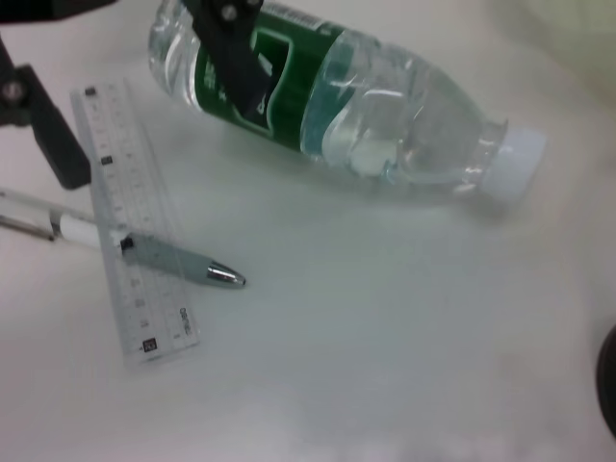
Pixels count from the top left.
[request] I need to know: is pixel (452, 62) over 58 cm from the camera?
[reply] No.
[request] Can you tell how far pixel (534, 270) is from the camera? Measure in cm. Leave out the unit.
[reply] 26.0
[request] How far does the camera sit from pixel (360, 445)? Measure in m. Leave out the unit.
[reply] 0.229
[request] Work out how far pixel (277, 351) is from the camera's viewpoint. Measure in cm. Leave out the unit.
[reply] 24.6
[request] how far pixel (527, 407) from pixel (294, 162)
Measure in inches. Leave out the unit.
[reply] 5.9
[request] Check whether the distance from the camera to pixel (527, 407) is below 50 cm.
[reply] Yes.
